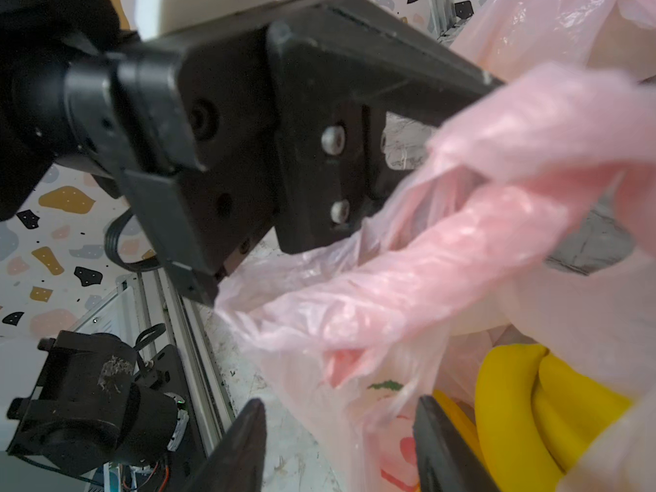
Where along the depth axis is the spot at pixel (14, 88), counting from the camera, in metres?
Approximately 0.127 metres.
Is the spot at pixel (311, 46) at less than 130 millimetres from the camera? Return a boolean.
True
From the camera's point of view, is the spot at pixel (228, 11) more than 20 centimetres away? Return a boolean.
False
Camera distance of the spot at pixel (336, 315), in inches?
Approximately 2.8 inches.
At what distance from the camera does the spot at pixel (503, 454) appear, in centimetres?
Approximately 18.7 centimetres.
